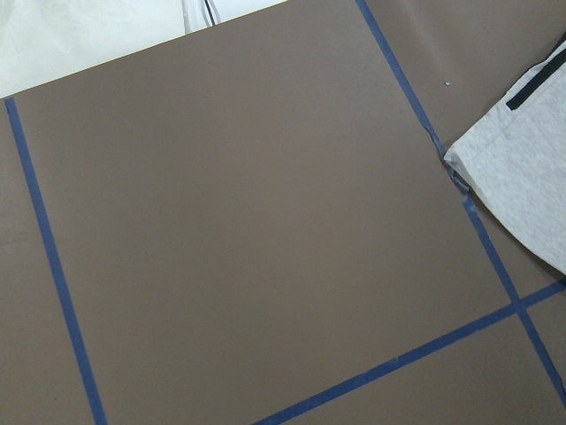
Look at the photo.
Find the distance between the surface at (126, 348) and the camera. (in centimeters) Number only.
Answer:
38.4
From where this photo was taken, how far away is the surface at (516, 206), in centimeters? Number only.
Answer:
42.7
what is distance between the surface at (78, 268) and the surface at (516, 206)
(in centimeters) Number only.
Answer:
44.6
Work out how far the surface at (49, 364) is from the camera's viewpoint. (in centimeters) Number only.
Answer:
37.8
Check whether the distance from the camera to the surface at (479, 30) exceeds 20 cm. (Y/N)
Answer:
Y.
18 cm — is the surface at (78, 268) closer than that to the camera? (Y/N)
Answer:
N.
